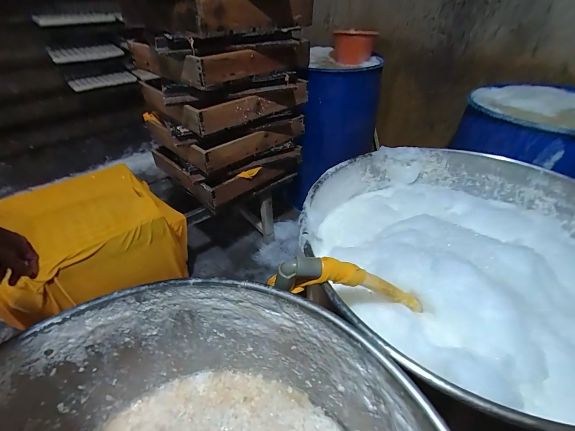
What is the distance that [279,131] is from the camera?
4.111 ft

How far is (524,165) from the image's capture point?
2.801 ft

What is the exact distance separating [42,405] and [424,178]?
116.2 centimetres

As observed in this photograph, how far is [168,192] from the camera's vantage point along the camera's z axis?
70.70 inches

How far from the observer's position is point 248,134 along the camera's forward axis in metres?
1.175

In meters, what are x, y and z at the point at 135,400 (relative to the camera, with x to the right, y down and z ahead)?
(-0.381, 0.463, 0.706)

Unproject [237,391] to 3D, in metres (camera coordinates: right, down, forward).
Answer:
(-0.130, 0.458, 0.734)

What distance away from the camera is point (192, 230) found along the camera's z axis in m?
1.756

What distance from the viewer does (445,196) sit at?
930mm

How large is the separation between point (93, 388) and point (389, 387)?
0.614m

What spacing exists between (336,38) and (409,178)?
96.7cm

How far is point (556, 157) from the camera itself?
0.867m

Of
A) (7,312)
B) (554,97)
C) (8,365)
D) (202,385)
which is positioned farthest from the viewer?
(554,97)

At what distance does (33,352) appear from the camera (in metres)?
0.480

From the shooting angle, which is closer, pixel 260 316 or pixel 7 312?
pixel 260 316

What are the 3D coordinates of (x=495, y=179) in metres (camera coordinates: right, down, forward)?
(0.677, -0.116, 0.919)

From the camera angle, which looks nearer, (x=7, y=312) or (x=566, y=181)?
(x=566, y=181)

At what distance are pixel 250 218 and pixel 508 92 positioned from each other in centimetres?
141.0

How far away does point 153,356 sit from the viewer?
657 millimetres

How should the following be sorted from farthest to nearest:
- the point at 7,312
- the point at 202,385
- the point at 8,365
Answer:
1. the point at 7,312
2. the point at 202,385
3. the point at 8,365

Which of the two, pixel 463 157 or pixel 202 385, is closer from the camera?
pixel 202 385

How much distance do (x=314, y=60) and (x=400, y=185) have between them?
986 millimetres

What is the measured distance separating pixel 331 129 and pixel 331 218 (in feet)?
2.875
